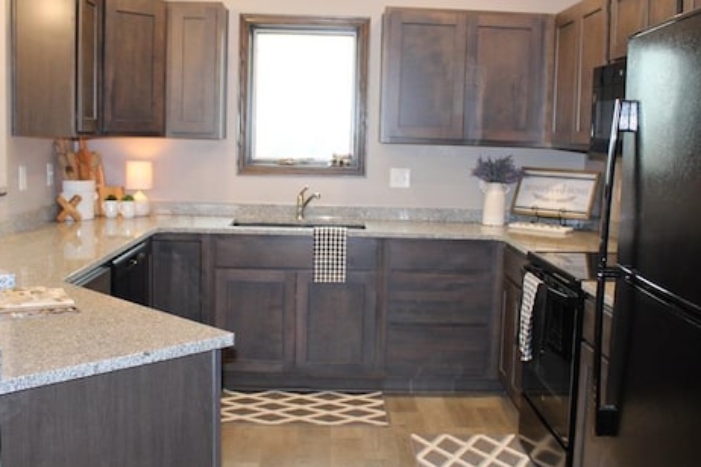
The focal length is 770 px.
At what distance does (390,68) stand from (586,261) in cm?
166

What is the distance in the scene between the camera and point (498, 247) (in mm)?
4121

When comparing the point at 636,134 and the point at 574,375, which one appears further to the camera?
the point at 574,375

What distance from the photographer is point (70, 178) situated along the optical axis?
440 cm

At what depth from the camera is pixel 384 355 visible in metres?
4.19

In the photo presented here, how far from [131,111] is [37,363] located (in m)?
2.78

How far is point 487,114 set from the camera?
4.28 meters

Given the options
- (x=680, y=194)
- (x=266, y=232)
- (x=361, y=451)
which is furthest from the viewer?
(x=266, y=232)

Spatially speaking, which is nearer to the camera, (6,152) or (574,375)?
(574,375)

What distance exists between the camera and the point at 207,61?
4.35m

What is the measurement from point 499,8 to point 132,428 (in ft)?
11.9

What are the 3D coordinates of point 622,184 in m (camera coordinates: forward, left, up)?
(2.17, -0.78, 0.14)

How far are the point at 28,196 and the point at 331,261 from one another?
63.0 inches

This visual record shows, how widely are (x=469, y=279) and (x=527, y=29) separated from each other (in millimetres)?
1434

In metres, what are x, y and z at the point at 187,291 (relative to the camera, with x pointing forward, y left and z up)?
(4.15, 0.87, -0.31)

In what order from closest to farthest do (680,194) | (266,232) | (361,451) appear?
(680,194) < (361,451) < (266,232)

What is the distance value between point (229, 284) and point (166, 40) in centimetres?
143

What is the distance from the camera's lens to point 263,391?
420 centimetres

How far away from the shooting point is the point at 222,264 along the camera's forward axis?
163 inches

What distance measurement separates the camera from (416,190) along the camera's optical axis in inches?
185

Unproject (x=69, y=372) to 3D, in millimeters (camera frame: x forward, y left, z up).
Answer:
(1625, 589, -290)

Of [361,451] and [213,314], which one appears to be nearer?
[361,451]

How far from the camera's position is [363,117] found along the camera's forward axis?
4.63m
